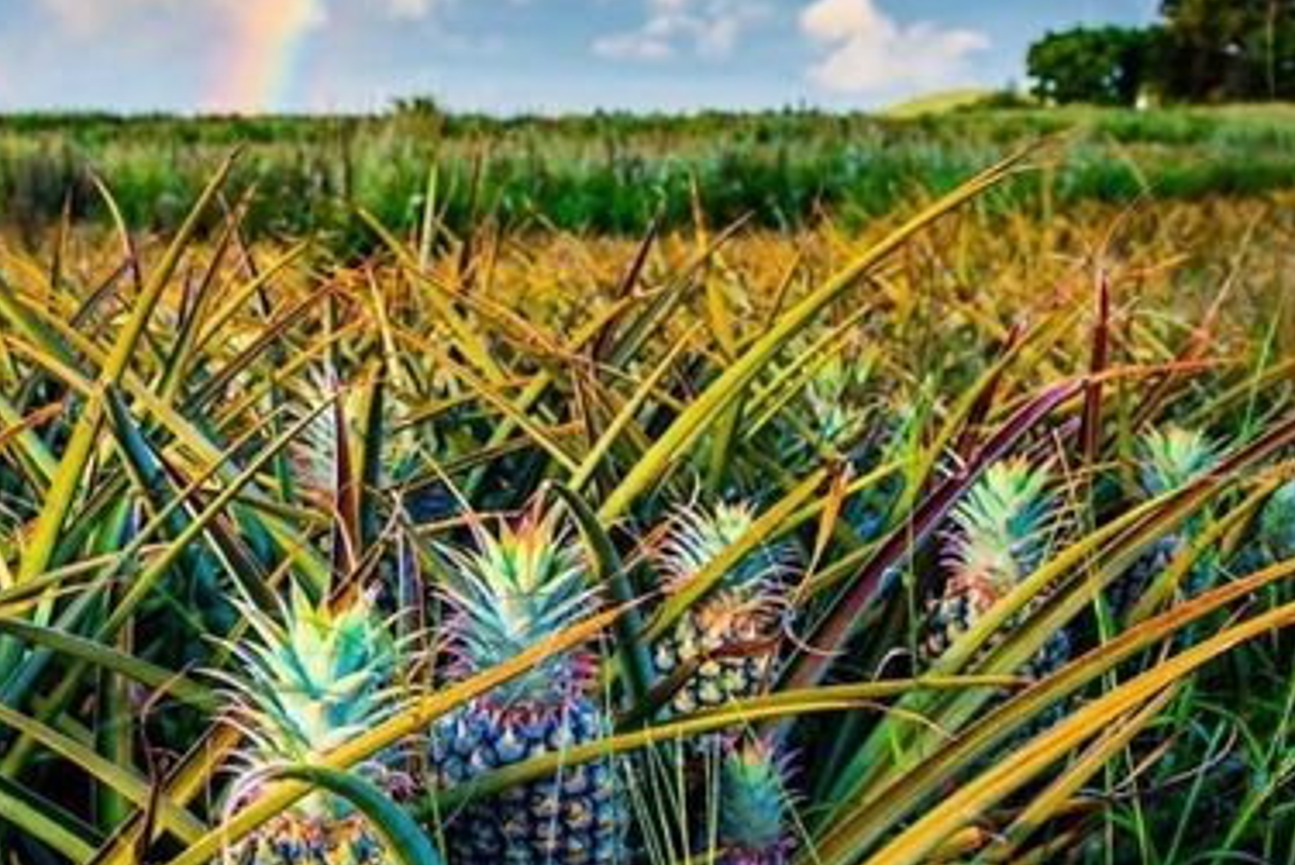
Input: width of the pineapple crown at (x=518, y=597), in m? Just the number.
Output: 0.09
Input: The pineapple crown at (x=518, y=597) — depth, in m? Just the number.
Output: 1.23
